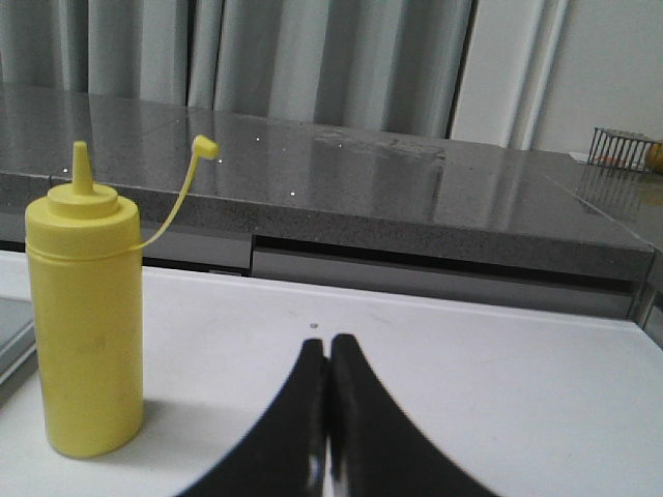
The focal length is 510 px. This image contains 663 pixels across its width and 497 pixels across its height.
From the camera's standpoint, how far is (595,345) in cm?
55.0

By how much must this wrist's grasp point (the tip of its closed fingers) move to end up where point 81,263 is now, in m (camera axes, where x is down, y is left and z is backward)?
(-0.017, 0.142, -0.174)

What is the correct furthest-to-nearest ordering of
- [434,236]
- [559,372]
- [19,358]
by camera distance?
[434,236] → [559,372] → [19,358]

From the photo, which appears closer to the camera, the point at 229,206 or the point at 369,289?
the point at 229,206

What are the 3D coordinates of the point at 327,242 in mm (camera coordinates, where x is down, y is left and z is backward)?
(7, 0, -578)

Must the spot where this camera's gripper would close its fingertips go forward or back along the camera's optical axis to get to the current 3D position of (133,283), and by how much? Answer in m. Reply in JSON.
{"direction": "forward", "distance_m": 0.202}

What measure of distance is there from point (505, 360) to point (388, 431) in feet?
1.530

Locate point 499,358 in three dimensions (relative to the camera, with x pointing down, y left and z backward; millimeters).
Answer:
(120, -169, -505)

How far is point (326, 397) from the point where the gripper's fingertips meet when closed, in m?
0.029

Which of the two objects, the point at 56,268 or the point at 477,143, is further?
the point at 477,143

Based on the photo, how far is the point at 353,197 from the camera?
0.631 metres

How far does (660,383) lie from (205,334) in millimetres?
440

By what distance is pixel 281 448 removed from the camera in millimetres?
71

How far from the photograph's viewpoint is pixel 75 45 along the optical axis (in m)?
1.114

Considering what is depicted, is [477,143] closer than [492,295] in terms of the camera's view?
No

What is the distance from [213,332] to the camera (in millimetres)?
492

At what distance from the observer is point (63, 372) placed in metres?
0.314

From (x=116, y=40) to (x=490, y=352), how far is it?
1025mm

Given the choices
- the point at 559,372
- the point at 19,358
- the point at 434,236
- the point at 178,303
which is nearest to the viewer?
the point at 19,358

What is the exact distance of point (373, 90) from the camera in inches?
44.88

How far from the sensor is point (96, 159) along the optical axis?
2.147 ft

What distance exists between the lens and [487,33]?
3.495 feet

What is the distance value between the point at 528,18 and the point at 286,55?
51.2 cm

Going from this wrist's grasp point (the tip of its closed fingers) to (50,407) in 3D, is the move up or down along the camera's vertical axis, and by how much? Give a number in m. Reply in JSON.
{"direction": "down", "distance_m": 0.077}

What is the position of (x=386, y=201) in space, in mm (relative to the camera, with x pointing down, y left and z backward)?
(-43, -72, -628)

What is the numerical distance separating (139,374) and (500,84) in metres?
0.993

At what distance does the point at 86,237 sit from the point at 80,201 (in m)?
0.022
